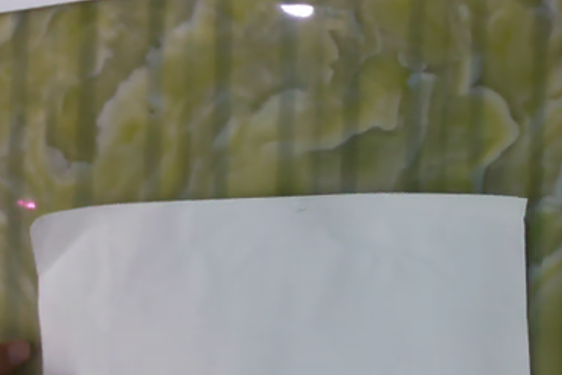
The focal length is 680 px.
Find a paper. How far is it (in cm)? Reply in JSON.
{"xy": [234, 309], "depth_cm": 41.7}
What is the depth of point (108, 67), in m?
0.415
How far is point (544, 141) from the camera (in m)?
0.437
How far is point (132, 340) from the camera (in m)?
0.412
